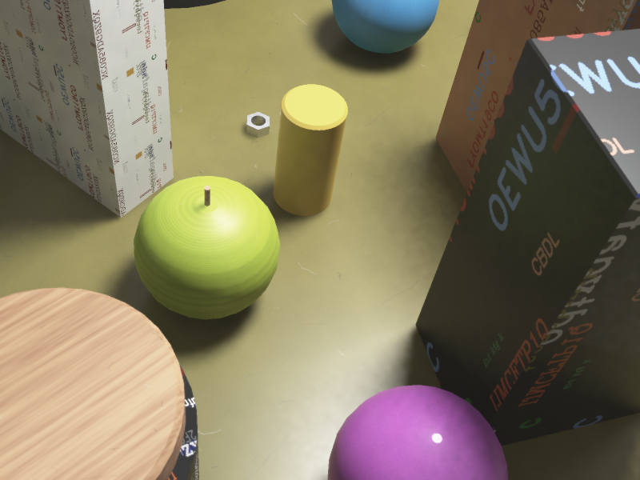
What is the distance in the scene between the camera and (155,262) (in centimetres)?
32.1

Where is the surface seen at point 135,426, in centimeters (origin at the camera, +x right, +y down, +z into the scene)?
(-5.0, 5.0, 20.7)

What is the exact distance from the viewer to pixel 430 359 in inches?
14.03

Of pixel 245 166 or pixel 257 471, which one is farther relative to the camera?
pixel 245 166

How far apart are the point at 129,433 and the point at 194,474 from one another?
0.036 m

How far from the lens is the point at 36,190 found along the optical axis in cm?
39.5

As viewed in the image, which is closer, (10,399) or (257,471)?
(10,399)

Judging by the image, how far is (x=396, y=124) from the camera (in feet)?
1.499

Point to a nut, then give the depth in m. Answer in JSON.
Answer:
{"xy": [259, 121], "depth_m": 0.442}

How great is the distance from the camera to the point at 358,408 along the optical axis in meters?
0.288

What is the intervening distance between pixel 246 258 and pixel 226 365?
2.17 inches

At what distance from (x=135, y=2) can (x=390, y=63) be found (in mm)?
218

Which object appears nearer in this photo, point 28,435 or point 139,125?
point 28,435

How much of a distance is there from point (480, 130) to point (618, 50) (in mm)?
162

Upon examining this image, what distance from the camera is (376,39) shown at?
1.523 ft

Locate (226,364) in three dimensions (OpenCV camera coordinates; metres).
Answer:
(-0.042, 0.056, 0.345)

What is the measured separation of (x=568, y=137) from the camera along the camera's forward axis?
0.225m

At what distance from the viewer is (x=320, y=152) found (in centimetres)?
36.7
